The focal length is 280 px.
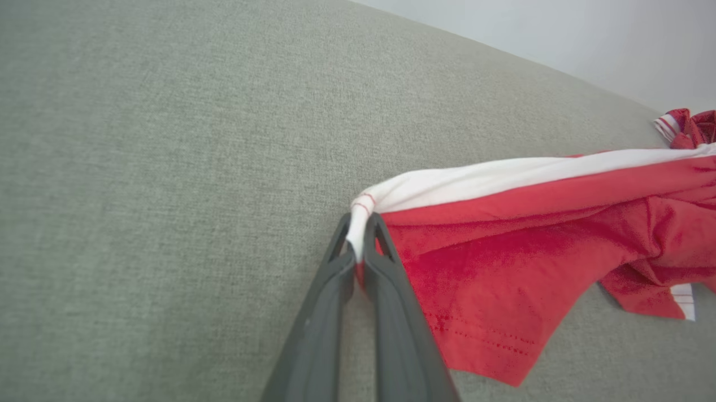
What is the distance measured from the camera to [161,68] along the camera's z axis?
0.465 feet

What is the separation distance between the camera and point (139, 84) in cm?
13.2

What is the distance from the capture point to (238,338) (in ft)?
0.312

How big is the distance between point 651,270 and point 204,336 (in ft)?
0.771

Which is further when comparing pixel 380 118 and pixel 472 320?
pixel 380 118

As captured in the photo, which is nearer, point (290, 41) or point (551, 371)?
point (551, 371)

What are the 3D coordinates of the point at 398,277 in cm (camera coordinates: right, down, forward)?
(1.0, 2.0, 7.3)

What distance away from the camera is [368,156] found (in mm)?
148

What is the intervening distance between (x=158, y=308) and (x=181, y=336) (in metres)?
0.013

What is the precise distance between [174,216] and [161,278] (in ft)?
0.078

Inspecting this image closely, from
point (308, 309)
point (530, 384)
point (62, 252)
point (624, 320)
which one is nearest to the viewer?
point (308, 309)

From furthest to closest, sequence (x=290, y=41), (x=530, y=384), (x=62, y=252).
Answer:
(x=290, y=41)
(x=530, y=384)
(x=62, y=252)

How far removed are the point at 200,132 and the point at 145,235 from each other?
52mm

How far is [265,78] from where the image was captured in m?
0.158

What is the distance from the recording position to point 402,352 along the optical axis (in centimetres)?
5.8

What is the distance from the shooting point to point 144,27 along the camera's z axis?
0.156m

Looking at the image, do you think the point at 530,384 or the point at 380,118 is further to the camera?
the point at 380,118

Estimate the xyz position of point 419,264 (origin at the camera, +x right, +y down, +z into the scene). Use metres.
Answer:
(0.029, 0.030, 0.134)

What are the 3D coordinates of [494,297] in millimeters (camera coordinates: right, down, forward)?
(66, 47, 135)

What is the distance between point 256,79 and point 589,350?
8.90 inches

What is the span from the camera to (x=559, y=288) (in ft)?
0.482

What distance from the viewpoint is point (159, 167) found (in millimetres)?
113

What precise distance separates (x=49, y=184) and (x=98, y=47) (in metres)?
0.090
